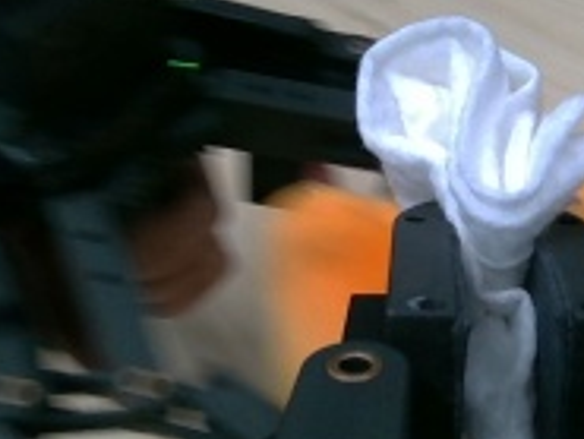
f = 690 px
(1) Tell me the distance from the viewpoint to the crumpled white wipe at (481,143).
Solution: The camera is 9.3 cm from the crumpled white wipe at (481,143).
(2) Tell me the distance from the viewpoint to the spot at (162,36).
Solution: The camera is 16.0 cm from the spot at (162,36).
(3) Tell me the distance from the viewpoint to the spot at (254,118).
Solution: The camera is 17.4 cm from the spot at (254,118).
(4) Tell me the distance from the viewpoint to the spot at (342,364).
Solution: The camera is 6.9 cm from the spot at (342,364).
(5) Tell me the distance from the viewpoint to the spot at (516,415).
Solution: The camera is 8.2 cm from the spot at (516,415).
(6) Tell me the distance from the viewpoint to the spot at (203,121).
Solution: The camera is 17.2 cm from the spot at (203,121).
